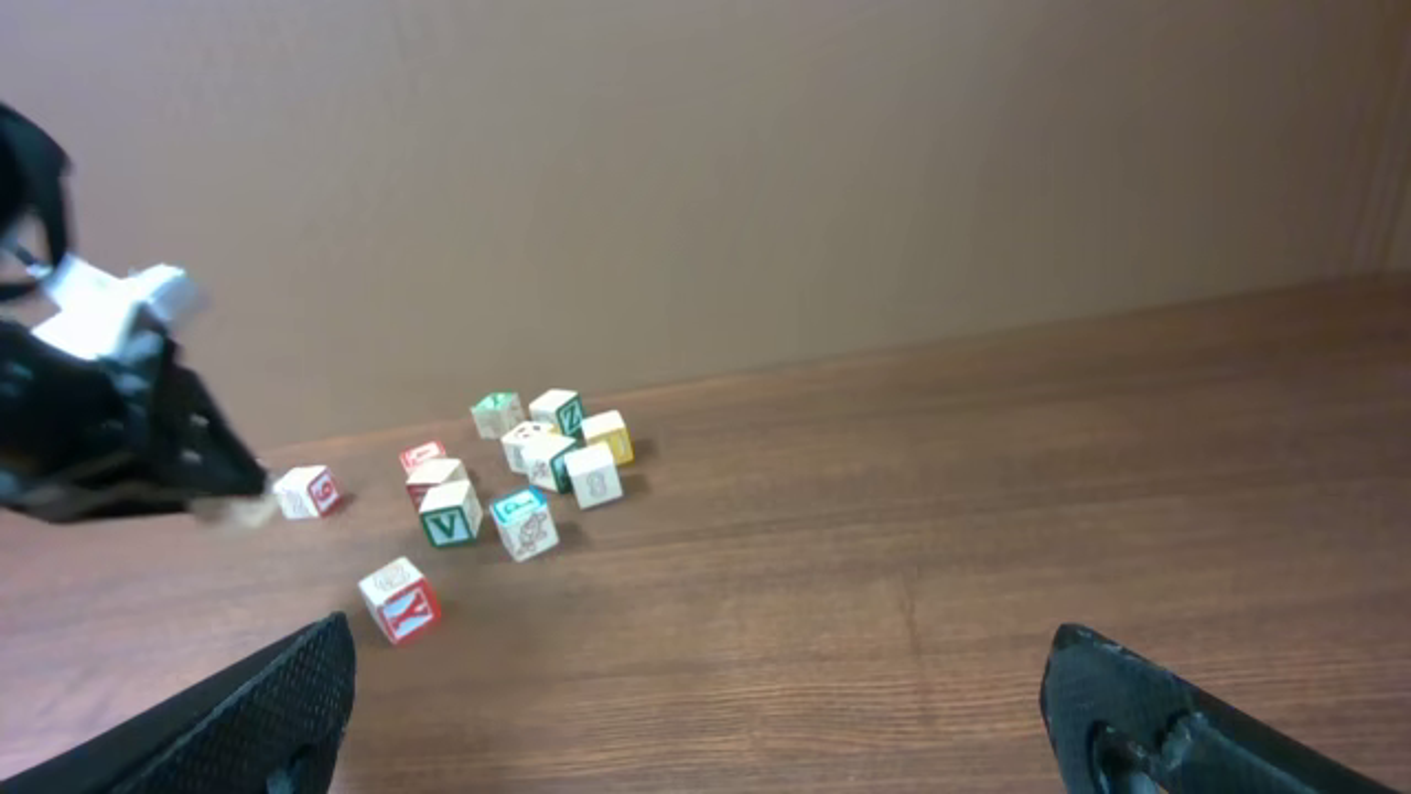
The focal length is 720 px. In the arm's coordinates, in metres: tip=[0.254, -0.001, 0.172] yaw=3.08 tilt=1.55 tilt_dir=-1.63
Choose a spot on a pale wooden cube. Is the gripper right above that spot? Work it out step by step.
Pale wooden cube: pixel (521, 517)
Spot straight below the gripper: below the picture
Error right in the picture ~ -0.139 m
Error up in the picture ~ 0.286 m
Picture right, in the arm's axes = (cos(yaw), sin(yaw)) = (cos(3.08), sin(3.08)) = (-0.998, 0.062)
Picture up, in the arm's axes = (-sin(yaw), cos(yaw)) = (-0.062, -0.998)
Move = error right * picture right + error up * picture up = -0.139 * (-0.998, 0.062) + 0.286 * (-0.062, -0.998) = (0.121, -0.294) m
New position = tip + move = (0.254, -0.001) + (0.121, -0.294) = (0.375, -0.295) m
Length of the move = sqrt(0.121**2 + (-0.294)**2) = 0.318 m
Lined up (within 0.02 m)? 0.318 >= 0.02, so no
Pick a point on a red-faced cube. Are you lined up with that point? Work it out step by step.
Red-faced cube: pixel (400, 596)
Spot straight below the gripper: below the picture
Error right in the picture ~ -0.193 m
Error up in the picture ~ 0.228 m
Picture right, in the arm's axes = (cos(yaw), sin(yaw)) = (cos(3.08), sin(3.08)) = (-0.998, 0.062)
Picture up, in the arm's axes = (-sin(yaw), cos(yaw)) = (-0.062, -0.998)
Move = error right * picture right + error up * picture up = -0.193 * (-0.998, 0.062) + 0.228 * (-0.062, -0.998) = (0.178, -0.240) m
New position = tip + move = (0.254, -0.001) + (0.178, -0.240) = (0.432, -0.241) m
Length of the move = sqrt(0.178**2 + (-0.240)**2) = 0.299 m
Lined up (within 0.02 m)? 0.299 >= 0.02, so no
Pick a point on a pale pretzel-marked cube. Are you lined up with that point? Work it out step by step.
Pale pretzel-marked cube: pixel (605, 428)
Spot straight below the gripper: below the picture
Error right in the picture ~ -0.099 m
Error up in the picture ~ 0.383 m
Picture right, in the arm's axes = (cos(yaw), sin(yaw)) = (cos(3.08), sin(3.08)) = (-0.998, 0.062)
Picture up, in the arm's axes = (-sin(yaw), cos(yaw)) = (-0.062, -0.998)
Move = error right * picture right + error up * picture up = -0.099 * (-0.998, 0.062) + 0.383 * (-0.062, -0.998) = (0.075, -0.388) m
New position = tip + move = (0.254, -0.001) + (0.075, -0.388) = (0.329, -0.389) m
Length of the move = sqrt(0.075**2 + (-0.388)**2) = 0.395 m
Lined up (within 0.02 m)? 0.395 >= 0.02, so no
